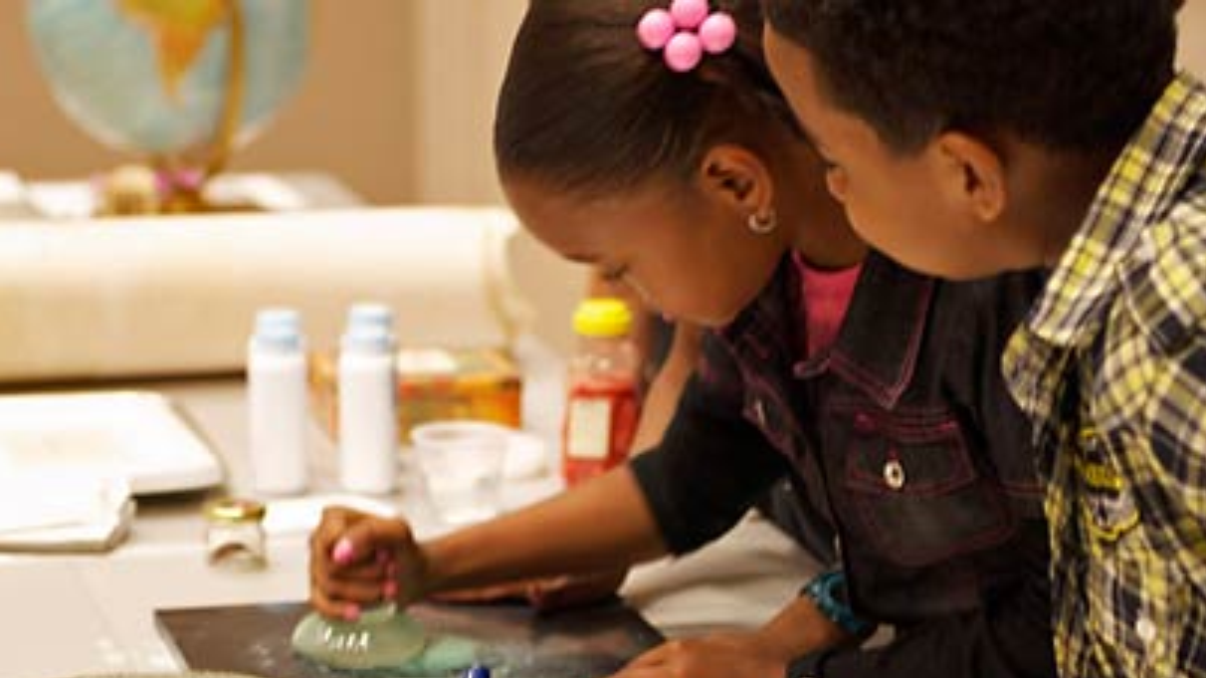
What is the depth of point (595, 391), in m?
2.937
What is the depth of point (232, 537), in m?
2.728
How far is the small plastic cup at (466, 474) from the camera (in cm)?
287.7
